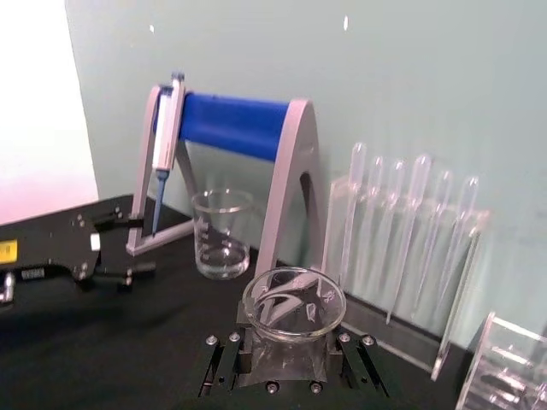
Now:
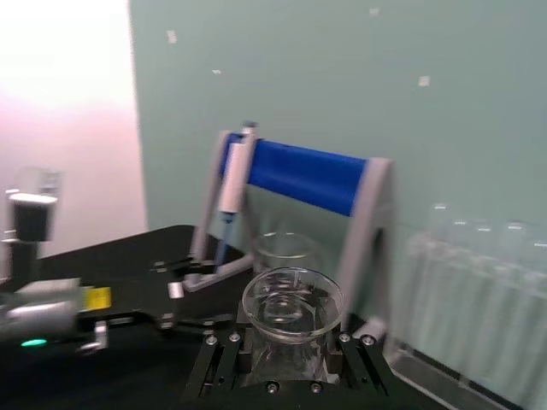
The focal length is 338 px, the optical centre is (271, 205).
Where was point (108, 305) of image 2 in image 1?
[15, 258]
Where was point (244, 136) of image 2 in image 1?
[171, 88]
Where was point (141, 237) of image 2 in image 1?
[89, 206]
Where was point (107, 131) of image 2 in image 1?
[44, 97]
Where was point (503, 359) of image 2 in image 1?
[424, 293]
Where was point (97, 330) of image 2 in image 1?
[6, 284]
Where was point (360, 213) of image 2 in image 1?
[282, 158]
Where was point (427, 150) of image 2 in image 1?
[352, 95]
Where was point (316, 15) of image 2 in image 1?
out of view
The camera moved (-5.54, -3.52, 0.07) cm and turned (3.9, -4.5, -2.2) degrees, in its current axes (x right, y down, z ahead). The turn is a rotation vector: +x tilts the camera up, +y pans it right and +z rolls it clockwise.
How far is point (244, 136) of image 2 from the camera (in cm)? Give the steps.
Same point in image 1: (171, 88)
Lens distortion: small
Without the rotation = (171, 88) rotated by (-3.9, 4.5, 2.2) degrees = (205, 112)
Parallax in x = 205 − 244 = -39 px
Pixels from centre = 205 − 271 = -66 px
Depth = (focal length × move right − pixels from centre × move ahead) ÷ parallax = (338 × (-5.54) − (-66) × 0.07) ÷ (-39) = (-1872.52 − (-4.62)) ÷ (-39) = -1867.9 ÷ (-39) = 47.9 cm
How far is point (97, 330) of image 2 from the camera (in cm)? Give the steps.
Same point in image 1: (6, 284)
Lens distortion: small
Without the rotation = (6, 284) rotated by (-3.9, 4.5, 2.2) degrees = (39, 294)
Parallax in x = 39 − 97 = -58 px
Pixels from centre = 39 − 271 = -232 px
Depth = (focal length × move right − pixels from centre × move ahead) ÷ parallax = (338 × (-5.54) − (-232) × 0.07) ÷ (-58) = (-1872.52 − (-16.24)) ÷ (-58) = -1856.28 ÷ (-58) = 32.0 cm
